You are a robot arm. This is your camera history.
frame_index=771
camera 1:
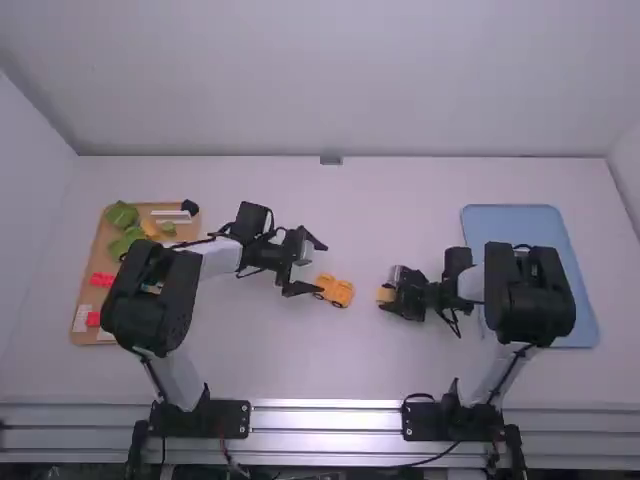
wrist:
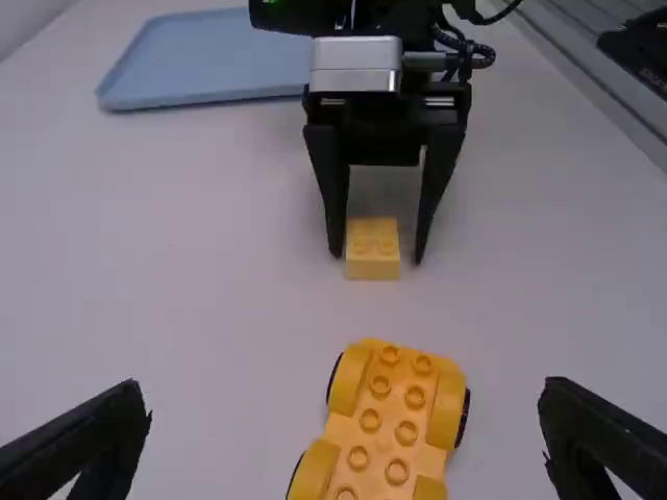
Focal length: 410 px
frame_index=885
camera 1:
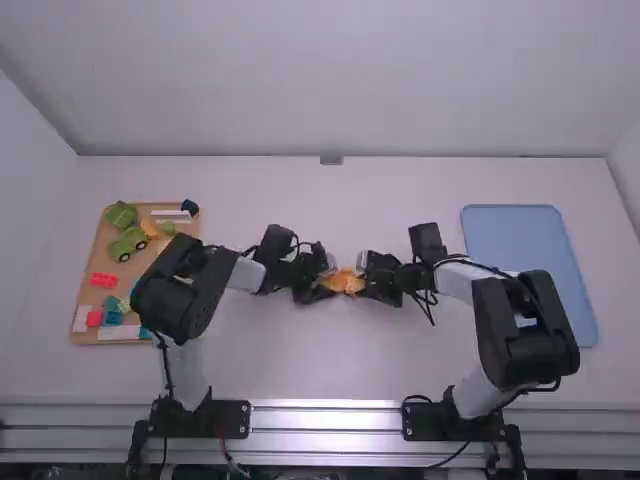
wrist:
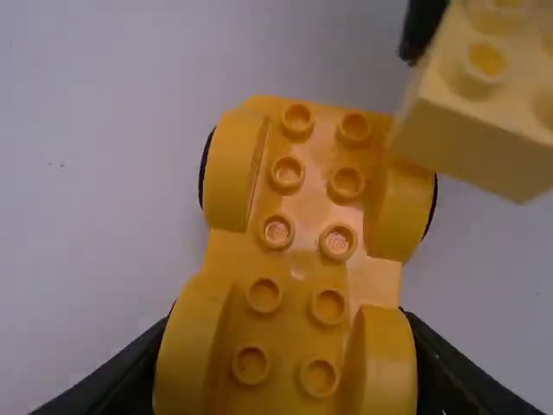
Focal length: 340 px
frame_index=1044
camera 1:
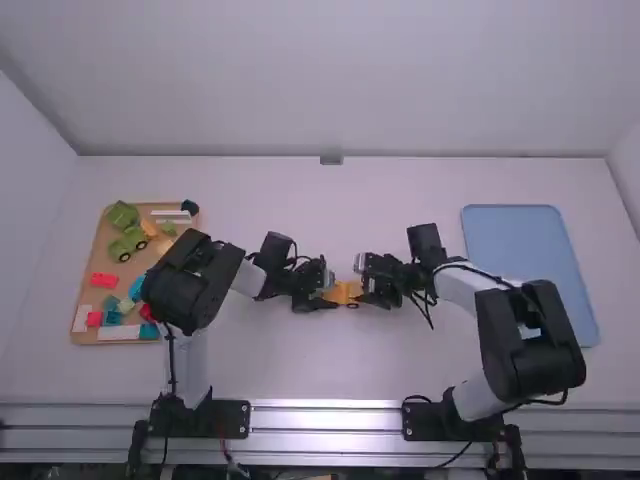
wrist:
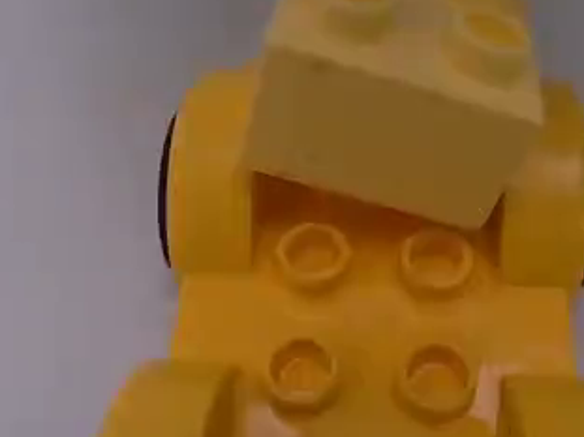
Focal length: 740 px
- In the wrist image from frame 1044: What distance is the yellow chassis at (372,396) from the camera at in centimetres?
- About 8.7 centimetres.
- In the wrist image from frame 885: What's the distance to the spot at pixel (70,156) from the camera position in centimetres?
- About 11.8 centimetres.
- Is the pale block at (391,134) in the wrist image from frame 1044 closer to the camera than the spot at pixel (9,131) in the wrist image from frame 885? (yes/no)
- Yes.
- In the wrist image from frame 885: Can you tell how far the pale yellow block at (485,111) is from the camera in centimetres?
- About 6.0 centimetres.
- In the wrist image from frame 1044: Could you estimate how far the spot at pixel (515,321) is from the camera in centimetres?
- About 9.2 centimetres.
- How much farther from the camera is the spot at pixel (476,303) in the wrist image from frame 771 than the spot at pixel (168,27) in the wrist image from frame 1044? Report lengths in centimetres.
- 8.6 centimetres.
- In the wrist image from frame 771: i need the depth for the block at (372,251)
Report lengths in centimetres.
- About 24.8 centimetres.
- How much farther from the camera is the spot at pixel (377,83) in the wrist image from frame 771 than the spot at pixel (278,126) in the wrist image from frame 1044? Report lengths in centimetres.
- 10.1 centimetres.
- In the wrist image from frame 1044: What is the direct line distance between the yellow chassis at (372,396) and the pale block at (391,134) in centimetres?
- About 3.1 centimetres.
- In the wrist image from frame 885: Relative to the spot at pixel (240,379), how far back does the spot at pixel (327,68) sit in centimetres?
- About 7.8 centimetres.
